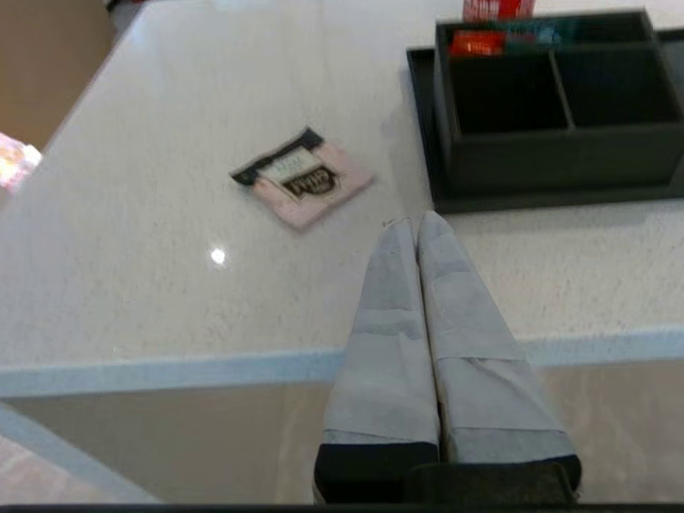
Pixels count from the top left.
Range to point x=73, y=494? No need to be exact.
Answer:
Roughly 44 in.
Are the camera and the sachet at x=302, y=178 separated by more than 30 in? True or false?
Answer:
False.
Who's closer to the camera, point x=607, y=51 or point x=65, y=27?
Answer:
Point x=607, y=51.
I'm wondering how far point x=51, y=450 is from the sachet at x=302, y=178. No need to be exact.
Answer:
Roughly 13 in.
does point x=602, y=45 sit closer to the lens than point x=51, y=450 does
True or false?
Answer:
True.
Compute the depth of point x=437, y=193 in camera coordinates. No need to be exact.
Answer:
Roughly 14 in.
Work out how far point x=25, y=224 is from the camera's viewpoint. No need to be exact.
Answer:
Roughly 16 in.
